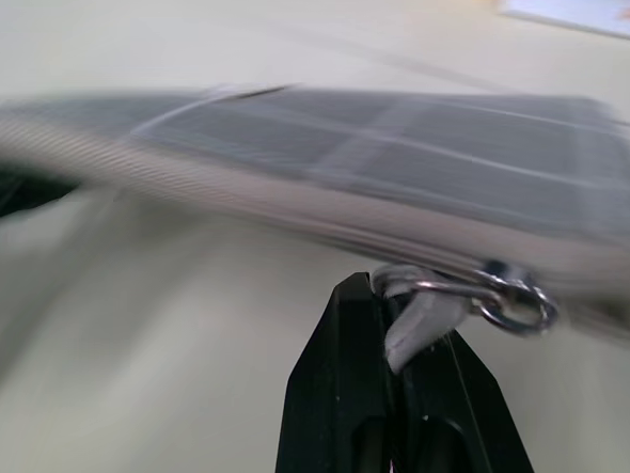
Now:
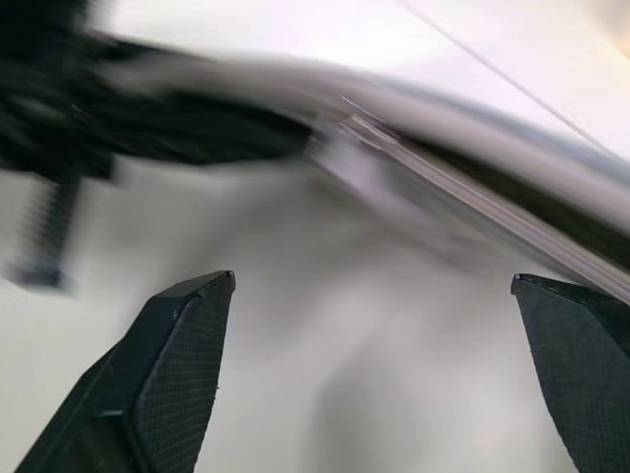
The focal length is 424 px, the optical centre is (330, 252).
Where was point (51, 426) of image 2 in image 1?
on the gripper
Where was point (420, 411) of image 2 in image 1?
hidden
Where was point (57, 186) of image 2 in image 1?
out of view
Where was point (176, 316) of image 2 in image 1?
on the gripper
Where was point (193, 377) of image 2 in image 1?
on the gripper
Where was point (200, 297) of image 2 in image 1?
on the gripper
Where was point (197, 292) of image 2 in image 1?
on the gripper
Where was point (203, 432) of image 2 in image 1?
on the gripper
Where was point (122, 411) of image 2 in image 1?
on the gripper
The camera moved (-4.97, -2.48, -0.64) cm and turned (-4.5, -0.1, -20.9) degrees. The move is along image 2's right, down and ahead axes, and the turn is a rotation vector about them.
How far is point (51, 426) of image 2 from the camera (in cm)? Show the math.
In image 1: it moves with the camera, so can't triangulate
Estimated depth ≈ 5.6 cm
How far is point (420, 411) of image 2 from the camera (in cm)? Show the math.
In image 1: hidden, so can't triangulate
Estimated depth ≈ 13.9 cm
